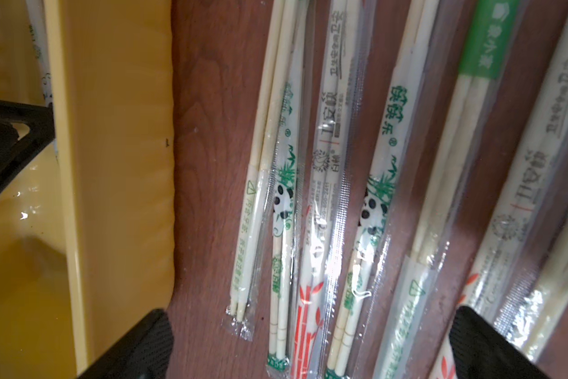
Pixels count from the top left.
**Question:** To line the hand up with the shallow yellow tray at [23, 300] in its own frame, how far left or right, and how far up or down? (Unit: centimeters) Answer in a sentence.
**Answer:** Aligning the claw with the shallow yellow tray at [23, 300] in the gripper's own frame takes 19 cm to the left and 8 cm down.

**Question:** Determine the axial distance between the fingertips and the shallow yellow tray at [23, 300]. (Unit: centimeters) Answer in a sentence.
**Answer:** Depth-wise, along the approach, the shallow yellow tray at [23, 300] lies in front of the fingers by 7 cm.

